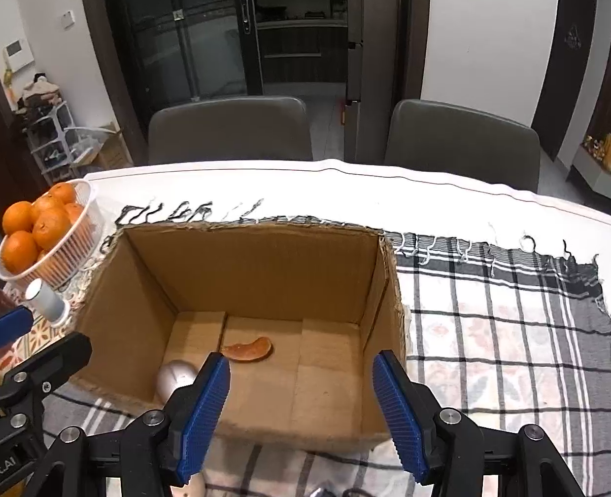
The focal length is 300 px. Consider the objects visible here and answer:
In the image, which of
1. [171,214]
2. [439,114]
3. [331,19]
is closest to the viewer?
[171,214]

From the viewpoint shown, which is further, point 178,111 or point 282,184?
point 178,111

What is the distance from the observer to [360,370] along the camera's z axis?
0.954ft

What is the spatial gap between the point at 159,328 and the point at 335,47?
3.26 m

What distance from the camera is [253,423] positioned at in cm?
26.1

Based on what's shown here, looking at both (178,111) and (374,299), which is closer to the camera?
(374,299)

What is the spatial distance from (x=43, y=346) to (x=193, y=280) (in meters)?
0.31

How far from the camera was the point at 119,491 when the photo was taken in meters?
0.20

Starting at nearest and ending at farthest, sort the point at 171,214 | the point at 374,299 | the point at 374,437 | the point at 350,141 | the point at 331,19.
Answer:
the point at 374,437, the point at 374,299, the point at 171,214, the point at 350,141, the point at 331,19

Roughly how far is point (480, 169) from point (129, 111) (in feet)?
5.70

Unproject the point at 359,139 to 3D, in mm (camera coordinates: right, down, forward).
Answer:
(302, -617, 1620)

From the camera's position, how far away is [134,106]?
1.44m

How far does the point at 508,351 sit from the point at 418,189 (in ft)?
1.03

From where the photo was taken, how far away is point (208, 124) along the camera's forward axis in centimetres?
58.3

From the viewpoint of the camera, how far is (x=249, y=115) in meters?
0.56

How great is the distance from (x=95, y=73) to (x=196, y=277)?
5.476ft

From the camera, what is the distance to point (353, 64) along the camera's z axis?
132.5 cm

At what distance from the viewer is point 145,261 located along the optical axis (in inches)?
10.80

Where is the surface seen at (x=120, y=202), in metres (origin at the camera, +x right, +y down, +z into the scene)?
(-0.377, -0.103, 0.537)

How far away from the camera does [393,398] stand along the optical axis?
0.08 meters

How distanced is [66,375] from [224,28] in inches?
59.81

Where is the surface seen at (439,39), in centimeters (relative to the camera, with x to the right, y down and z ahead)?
(54.4, -87.3, 94.2)

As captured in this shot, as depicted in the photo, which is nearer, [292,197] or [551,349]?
[551,349]
